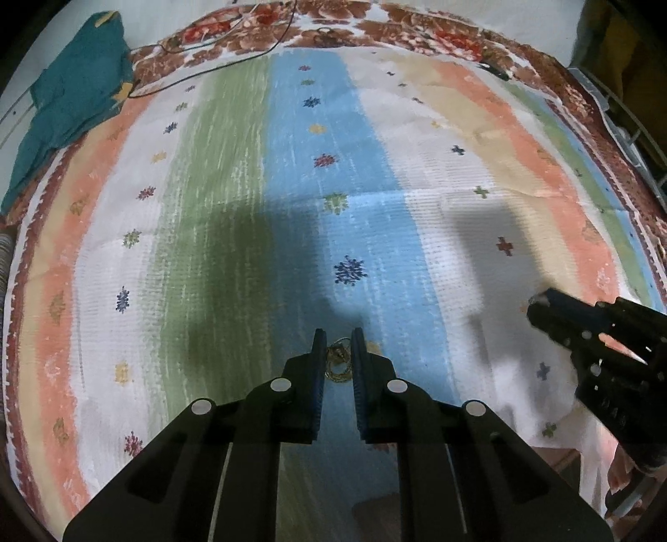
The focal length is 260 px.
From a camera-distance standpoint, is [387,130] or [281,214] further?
[387,130]

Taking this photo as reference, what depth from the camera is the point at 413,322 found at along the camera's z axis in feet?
0.550

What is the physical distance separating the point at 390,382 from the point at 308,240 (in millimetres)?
132

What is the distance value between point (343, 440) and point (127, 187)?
12.46 inches

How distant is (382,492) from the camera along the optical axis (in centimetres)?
12.0

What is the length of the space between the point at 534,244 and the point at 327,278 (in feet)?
0.667

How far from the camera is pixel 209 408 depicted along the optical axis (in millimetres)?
62

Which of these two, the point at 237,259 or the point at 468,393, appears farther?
the point at 237,259

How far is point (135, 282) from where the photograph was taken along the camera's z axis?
0.530ft

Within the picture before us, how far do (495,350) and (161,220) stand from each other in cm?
29.7

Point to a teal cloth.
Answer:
[70, 101]

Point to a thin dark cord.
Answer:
(216, 68)

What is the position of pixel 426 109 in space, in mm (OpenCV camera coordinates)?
(117, -219, 272)

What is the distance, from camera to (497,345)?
0.161 m

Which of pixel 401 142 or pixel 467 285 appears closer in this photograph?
pixel 467 285

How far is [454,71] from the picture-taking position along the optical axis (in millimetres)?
354

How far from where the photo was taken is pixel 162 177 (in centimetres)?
20.7

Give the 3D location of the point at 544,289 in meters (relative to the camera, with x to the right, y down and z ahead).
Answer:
(0.191, 0.013, 0.180)

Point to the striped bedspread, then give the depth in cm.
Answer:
(232, 216), 19.3 cm

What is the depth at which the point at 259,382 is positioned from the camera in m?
0.145

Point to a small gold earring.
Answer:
(338, 362)
